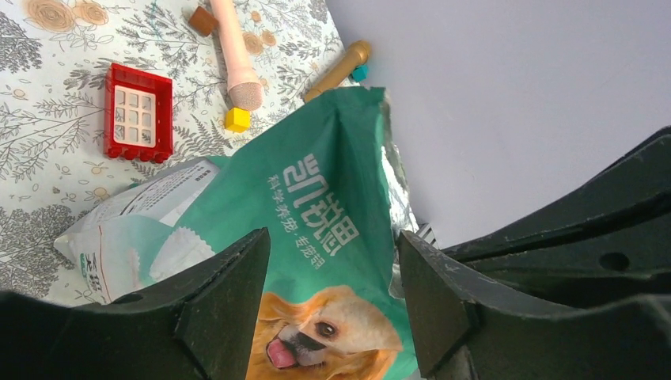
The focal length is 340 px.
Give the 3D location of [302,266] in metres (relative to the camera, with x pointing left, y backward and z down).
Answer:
(0.018, -0.178, 0.038)

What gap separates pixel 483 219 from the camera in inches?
29.84

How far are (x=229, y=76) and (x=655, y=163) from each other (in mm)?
477

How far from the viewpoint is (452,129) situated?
0.716 metres

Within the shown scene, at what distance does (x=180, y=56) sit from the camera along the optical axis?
0.463 metres

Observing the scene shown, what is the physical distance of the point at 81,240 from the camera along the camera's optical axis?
0.314 metres

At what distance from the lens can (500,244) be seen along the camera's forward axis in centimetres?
14.5

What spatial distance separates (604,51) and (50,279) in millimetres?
792

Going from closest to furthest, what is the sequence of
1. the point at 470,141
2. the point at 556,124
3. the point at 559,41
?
the point at 559,41
the point at 556,124
the point at 470,141

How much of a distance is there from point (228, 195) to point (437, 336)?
122mm

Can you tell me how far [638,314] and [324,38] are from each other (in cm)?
73.7

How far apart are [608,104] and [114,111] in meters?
0.719

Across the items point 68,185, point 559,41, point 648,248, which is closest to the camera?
point 648,248

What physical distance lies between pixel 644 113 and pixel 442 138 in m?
0.328

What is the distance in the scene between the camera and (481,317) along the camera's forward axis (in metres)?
0.066

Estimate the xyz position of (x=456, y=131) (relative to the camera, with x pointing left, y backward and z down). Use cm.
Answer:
(-25.0, -71.2, -13.1)

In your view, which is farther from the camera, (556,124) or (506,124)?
(506,124)

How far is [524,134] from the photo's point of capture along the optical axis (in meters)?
0.645

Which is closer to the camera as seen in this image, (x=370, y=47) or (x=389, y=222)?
(x=389, y=222)

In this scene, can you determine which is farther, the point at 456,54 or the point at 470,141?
the point at 470,141

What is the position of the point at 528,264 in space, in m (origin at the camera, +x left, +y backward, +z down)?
(-0.077, -0.136, 0.028)

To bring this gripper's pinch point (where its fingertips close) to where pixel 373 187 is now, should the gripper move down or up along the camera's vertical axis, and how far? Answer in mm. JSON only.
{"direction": "up", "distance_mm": 21}

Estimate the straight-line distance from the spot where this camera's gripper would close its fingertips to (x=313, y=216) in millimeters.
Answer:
21

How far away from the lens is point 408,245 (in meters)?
0.131

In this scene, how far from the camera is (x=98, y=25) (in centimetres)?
39.7

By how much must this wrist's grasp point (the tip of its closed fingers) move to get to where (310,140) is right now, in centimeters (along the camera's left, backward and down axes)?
(1.0, -0.4, -4.3)

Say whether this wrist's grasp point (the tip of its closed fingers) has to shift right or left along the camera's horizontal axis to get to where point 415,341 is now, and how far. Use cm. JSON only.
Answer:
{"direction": "right", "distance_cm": 3.0}
